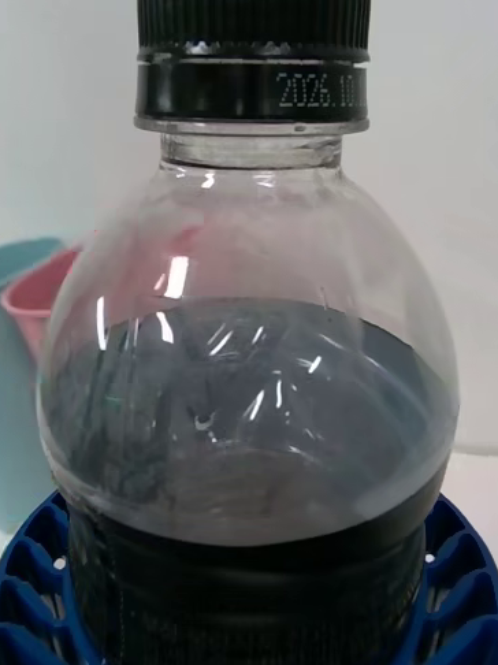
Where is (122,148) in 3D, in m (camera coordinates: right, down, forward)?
(-0.104, -0.152, 0.433)

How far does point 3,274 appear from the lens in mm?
502

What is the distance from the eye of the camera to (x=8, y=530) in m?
0.48

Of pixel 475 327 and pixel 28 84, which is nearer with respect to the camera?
pixel 475 327

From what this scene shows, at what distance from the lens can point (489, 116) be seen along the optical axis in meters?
0.31

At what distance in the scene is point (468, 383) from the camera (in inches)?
16.15

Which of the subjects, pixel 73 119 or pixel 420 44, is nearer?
pixel 420 44

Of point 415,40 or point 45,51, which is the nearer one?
point 415,40

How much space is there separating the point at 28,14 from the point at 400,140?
1.017 feet

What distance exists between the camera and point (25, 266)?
50.1cm

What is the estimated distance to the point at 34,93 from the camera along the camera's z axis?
17.47 inches

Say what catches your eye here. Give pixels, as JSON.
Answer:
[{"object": "bottle", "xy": [248, 378]}]

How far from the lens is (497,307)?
0.37m

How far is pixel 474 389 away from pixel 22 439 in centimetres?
35.1

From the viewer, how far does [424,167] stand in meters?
0.34

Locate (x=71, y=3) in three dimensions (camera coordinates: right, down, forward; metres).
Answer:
(-0.134, -0.249, 0.387)

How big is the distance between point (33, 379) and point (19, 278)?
0.08 metres

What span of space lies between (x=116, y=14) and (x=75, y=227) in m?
0.19
